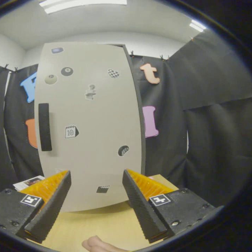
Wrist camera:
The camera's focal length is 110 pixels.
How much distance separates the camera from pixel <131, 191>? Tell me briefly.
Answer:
11 centimetres.
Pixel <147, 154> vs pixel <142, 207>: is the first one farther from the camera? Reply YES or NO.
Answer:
YES
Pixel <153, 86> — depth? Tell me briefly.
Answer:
101 centimetres or so.
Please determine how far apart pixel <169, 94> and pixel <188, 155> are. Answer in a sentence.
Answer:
I'd say 68 centimetres.
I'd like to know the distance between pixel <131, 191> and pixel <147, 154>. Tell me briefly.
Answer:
Best guess: 90 centimetres.
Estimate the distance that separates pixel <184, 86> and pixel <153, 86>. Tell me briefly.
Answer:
Around 34 centimetres, point to point.
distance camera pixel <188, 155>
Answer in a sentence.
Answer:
It's 99 centimetres away.
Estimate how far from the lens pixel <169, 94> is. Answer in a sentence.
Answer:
Its depth is about 104 centimetres.
